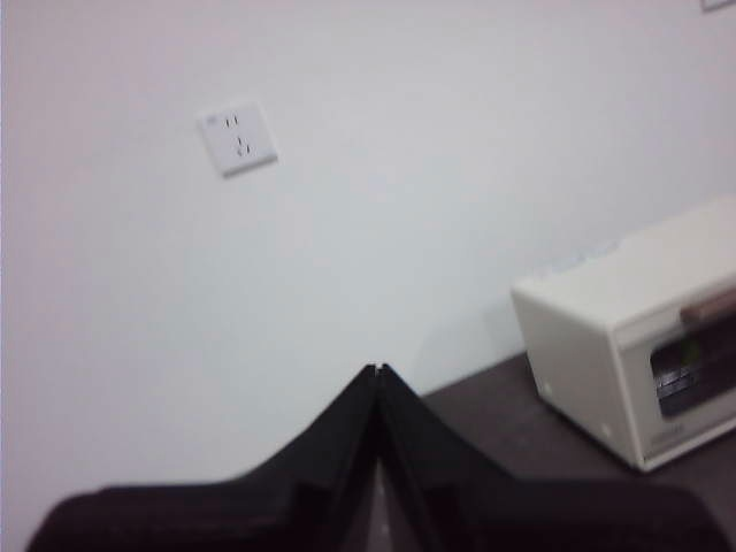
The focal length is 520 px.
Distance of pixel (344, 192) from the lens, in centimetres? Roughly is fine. 82 centimetres
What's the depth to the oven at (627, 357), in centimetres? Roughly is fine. 52 centimetres
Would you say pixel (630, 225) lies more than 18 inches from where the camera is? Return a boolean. True
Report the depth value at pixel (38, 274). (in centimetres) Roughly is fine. 75 centimetres
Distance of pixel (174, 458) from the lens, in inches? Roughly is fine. 33 inches
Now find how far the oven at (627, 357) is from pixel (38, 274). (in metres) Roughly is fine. 0.77 metres
